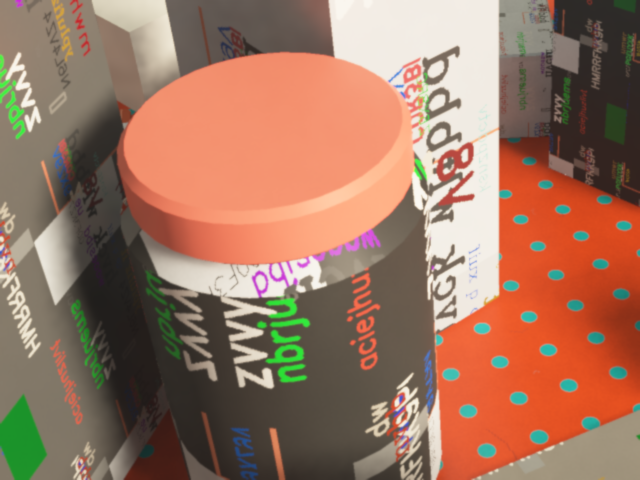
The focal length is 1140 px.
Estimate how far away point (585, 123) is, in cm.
41.4
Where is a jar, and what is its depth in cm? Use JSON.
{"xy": [286, 270], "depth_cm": 24.8}
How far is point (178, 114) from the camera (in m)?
0.270
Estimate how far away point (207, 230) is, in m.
0.242
